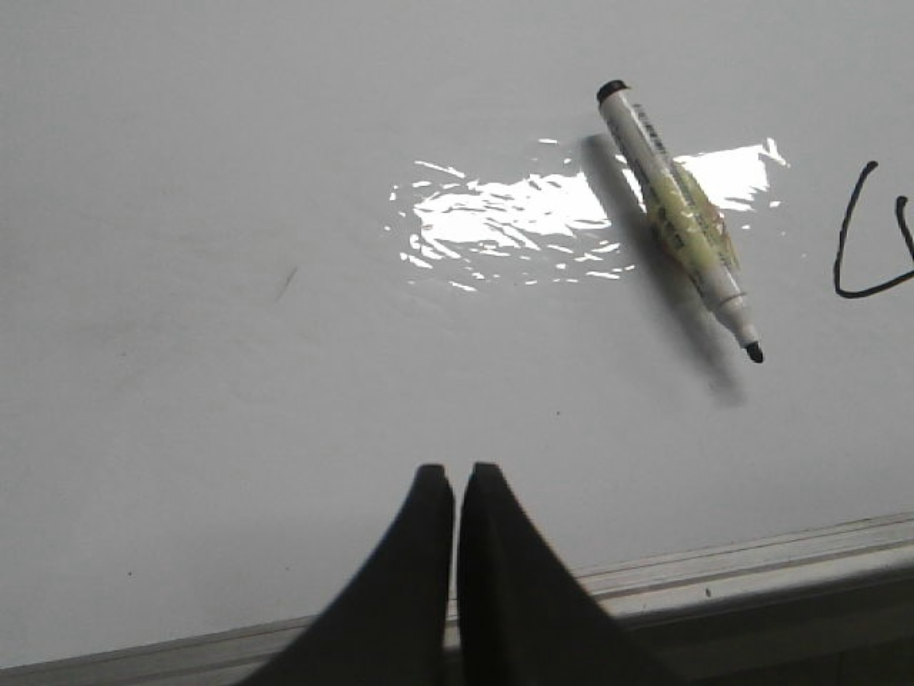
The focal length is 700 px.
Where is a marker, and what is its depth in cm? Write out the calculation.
Position in the image: (690, 229)
Edges: (599, 103), (749, 308)
Size in the image = sqrt((749 - 599)**2 + (308 - 103)**2) = 254 px
True size ~ 10.4 cm
Distance = focal length * true size / size in the image = 700 * 10.4 / 254 = 28.7 cm
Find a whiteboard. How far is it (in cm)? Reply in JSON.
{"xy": [322, 250], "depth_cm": 26.2}
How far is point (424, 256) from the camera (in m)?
0.265
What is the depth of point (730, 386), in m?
0.255
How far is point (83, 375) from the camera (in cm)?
23.9
